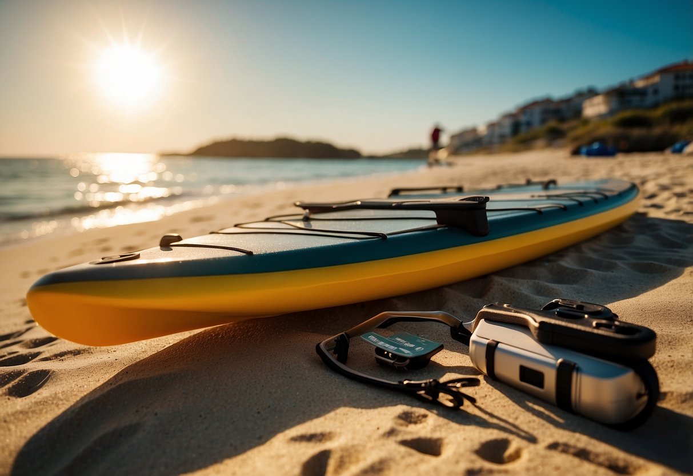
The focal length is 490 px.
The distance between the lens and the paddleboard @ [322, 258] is 1.294 m.
